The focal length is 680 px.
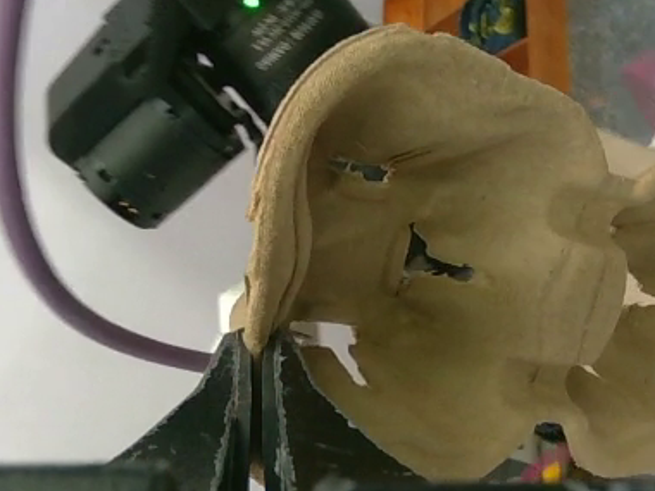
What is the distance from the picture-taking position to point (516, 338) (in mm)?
190

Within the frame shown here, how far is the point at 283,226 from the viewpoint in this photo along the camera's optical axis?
0.13 meters

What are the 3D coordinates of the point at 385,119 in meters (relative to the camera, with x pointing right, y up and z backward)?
(0.012, 0.028, -0.151)

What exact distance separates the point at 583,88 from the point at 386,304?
57.1 cm

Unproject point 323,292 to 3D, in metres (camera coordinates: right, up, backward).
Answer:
(-0.001, -0.012, -0.174)

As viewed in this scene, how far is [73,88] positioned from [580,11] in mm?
595

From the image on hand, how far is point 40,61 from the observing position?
2.570ft

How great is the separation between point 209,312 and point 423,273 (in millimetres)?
611

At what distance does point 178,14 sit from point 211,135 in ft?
0.15

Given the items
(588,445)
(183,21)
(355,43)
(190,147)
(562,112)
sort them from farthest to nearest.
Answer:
(190,147), (183,21), (588,445), (562,112), (355,43)

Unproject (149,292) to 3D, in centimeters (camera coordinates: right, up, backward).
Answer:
(-20.4, -5.3, -75.7)

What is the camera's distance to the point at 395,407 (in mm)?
172

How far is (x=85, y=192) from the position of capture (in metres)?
0.76

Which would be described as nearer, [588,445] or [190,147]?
[588,445]

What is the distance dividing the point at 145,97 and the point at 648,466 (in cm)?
21.1

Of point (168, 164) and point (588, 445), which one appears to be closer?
point (588, 445)

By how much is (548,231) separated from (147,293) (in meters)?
0.63

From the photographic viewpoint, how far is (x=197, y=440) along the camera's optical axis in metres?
0.08

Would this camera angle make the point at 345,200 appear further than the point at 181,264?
No

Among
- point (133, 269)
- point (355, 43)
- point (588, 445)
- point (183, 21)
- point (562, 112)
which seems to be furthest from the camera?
point (133, 269)

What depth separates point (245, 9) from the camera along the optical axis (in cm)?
23.3

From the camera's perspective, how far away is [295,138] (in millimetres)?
125

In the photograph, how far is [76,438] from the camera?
668 millimetres
